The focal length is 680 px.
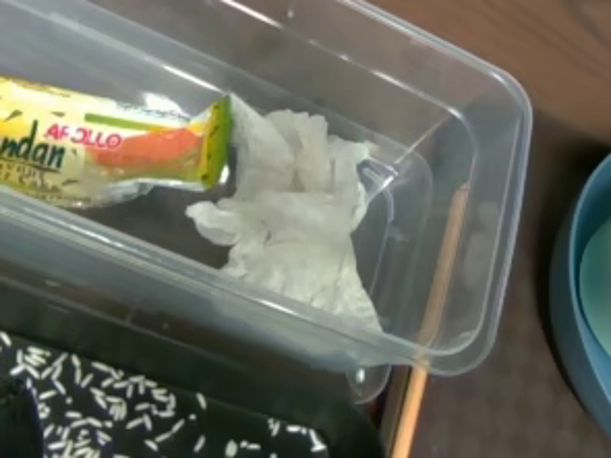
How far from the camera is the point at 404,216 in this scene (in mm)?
355

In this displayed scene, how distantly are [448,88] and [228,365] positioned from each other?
15.7 cm

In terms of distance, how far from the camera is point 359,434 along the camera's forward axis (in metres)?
0.313

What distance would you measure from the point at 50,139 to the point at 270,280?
11.8 cm

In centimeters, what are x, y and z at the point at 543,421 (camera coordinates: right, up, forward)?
(12.3, -9.9, 34.8)

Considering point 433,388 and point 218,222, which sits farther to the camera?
point 433,388

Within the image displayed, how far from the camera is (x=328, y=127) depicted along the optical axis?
13.59 inches

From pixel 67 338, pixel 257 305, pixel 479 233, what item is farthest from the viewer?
pixel 67 338

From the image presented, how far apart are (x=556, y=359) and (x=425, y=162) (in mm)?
128

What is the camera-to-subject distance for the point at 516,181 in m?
0.263

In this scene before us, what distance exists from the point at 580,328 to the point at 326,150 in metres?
0.148

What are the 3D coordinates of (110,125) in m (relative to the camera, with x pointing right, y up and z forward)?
(-0.089, 0.048, 0.314)

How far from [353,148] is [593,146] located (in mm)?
181

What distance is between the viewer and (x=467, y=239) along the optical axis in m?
0.278

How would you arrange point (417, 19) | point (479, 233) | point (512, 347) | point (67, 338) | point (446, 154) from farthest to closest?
point (417, 19) > point (512, 347) > point (446, 154) > point (67, 338) > point (479, 233)

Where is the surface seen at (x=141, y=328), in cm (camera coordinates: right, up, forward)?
(-7.0, -4.2, 30.0)

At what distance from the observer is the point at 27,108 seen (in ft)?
0.991

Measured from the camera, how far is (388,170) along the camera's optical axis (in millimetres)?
359

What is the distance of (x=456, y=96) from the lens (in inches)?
11.56

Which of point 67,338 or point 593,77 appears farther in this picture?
point 593,77

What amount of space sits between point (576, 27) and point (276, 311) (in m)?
0.350

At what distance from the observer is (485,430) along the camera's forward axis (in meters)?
0.337

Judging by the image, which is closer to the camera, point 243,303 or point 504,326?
point 243,303
